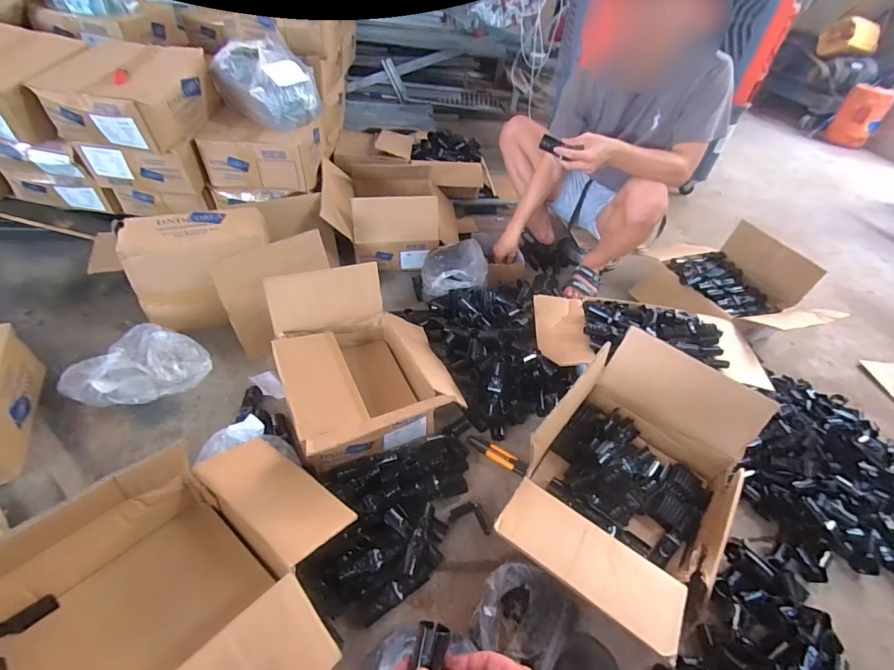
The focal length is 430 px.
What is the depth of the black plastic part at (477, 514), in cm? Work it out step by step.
Edges: (447, 515), (491, 529)
Real span ≈ 9.0 cm
Apparent span = √((491 - 447)² + (529 - 515)²) = 46 px
Distance = focal length · real span / apparent span = 430 · 9.0 / 46 = 84.1 cm
